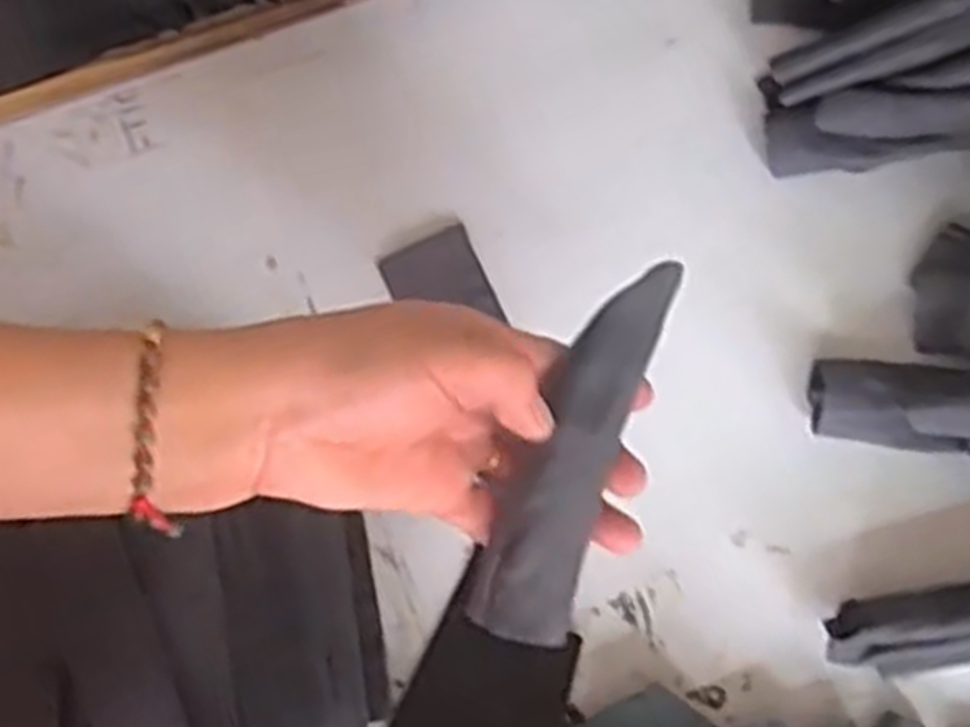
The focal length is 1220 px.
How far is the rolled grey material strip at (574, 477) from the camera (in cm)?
45.4
